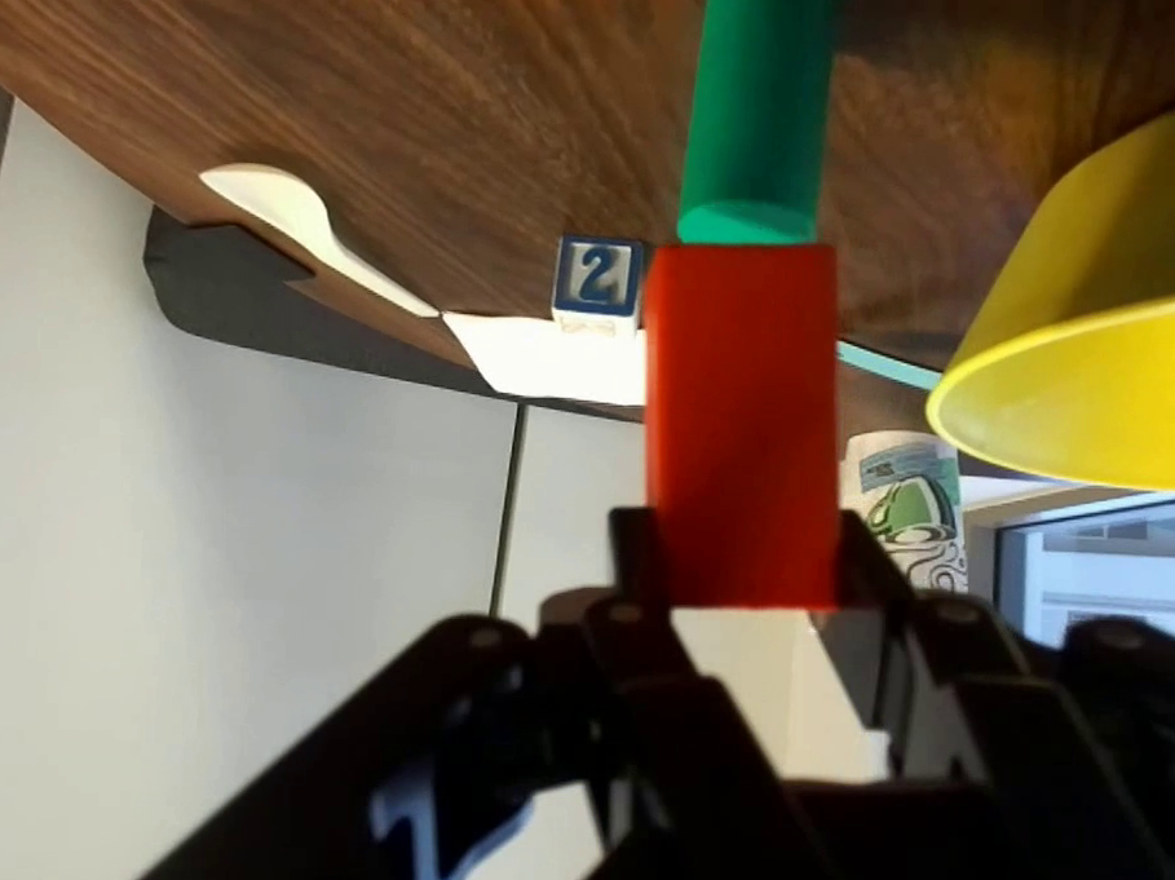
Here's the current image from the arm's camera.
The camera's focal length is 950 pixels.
The span of the red block at (741, 299) from edge to edge is 30 millimetres.
